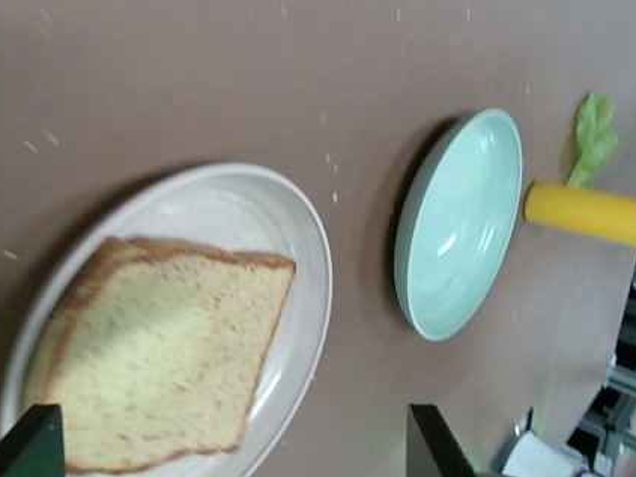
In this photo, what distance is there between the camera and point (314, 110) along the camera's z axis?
1.133 feet

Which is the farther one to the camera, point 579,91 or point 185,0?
point 579,91

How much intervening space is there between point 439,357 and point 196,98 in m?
0.428

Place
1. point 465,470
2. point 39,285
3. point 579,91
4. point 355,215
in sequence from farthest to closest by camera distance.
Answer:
point 579,91 > point 355,215 > point 39,285 > point 465,470

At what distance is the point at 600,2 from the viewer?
2.276 ft

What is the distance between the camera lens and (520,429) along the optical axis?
38.00 inches

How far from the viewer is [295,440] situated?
43.6cm

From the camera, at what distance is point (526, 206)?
69.1 cm

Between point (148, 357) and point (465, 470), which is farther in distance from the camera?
point (148, 357)

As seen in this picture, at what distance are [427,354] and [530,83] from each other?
0.951 feet

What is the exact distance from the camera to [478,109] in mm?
519

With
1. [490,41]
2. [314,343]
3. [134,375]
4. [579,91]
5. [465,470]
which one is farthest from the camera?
[579,91]

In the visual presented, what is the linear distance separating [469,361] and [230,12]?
526mm

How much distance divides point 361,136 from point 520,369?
23.55 inches

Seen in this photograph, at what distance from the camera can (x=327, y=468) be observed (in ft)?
1.602

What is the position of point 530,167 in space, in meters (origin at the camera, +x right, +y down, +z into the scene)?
(0.235, -0.080, 0.663)

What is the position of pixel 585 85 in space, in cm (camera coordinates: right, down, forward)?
(33.2, -19.1, 73.4)

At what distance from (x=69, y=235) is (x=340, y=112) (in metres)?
0.188

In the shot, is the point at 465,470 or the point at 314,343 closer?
the point at 465,470

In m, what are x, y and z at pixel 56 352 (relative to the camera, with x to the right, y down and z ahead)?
(-0.103, 0.045, 0.225)

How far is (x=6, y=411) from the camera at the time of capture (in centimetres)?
22.5

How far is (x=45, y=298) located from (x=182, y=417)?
0.103m

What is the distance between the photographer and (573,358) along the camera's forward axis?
3.709ft
